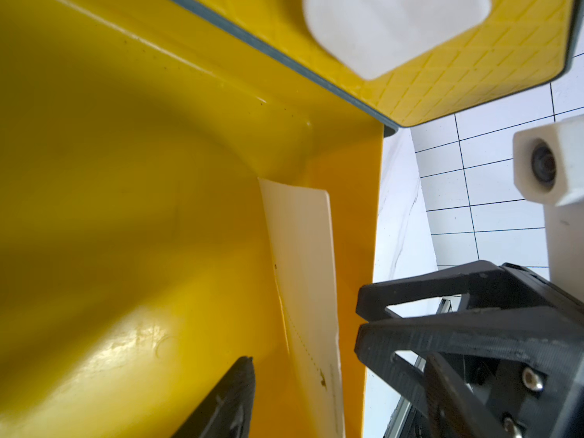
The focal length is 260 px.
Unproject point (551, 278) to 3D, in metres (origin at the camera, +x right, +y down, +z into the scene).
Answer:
(0.137, 0.029, 0.118)

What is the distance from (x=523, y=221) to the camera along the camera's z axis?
1.568 ft

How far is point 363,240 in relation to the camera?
6.14 inches

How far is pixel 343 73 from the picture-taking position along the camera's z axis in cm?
8.6

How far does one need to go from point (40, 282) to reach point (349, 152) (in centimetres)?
14.8

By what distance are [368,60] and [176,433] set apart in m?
0.099

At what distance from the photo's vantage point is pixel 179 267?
13.2 cm

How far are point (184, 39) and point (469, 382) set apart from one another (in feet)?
0.627

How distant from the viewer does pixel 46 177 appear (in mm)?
101

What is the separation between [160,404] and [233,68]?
5.87 inches

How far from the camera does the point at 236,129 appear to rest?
0.148 m

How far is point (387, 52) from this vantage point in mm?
64

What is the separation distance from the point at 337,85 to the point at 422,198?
564 mm

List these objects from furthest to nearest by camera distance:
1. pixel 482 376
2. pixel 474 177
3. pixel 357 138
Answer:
pixel 474 177, pixel 357 138, pixel 482 376

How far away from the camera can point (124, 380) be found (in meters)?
0.119

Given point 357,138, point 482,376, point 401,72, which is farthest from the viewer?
point 357,138

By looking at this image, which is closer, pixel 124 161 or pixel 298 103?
pixel 124 161

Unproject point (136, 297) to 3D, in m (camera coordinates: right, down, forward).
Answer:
(-0.063, 0.030, 0.120)

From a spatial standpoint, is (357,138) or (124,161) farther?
(357,138)

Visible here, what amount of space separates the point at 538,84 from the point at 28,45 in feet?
0.602

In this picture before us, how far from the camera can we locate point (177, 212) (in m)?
0.130

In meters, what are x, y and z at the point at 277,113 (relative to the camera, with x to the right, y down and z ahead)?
(-0.007, -0.061, 0.165)

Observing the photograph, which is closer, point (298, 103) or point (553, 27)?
point (553, 27)
